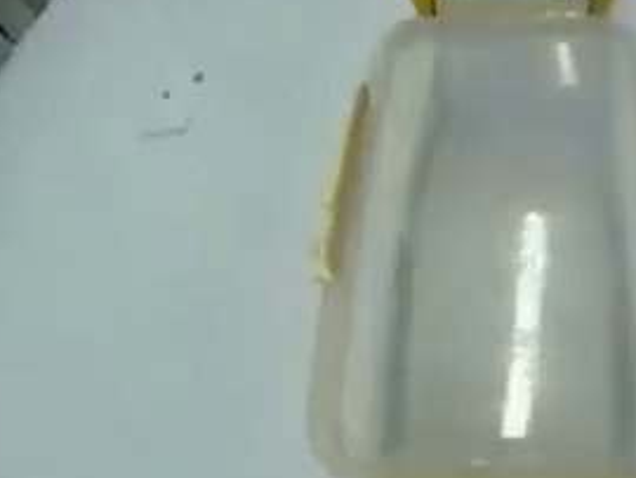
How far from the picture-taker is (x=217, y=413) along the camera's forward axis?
0.823ft

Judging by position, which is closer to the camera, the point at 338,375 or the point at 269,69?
the point at 338,375

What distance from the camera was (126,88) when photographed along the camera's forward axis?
450 mm

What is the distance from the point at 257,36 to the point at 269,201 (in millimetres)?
177

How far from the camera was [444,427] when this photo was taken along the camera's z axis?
177mm

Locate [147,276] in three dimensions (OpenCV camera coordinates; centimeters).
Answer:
(-11.5, 2.2, 31.6)

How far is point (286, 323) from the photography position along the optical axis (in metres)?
0.257

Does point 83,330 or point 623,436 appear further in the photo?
point 83,330

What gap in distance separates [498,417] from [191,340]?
0.581 feet

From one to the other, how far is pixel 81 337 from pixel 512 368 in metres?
0.285

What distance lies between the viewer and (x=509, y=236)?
0.200 m

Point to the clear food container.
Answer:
[509,281]

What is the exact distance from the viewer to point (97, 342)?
31.1 centimetres

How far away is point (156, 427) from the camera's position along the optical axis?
26.3 cm

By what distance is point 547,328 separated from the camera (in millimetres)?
177

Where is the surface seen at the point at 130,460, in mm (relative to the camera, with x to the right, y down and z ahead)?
(-121, 121, 262)

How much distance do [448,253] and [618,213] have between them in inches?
3.03

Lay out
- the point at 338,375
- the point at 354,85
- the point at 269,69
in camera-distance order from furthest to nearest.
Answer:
the point at 269,69
the point at 354,85
the point at 338,375
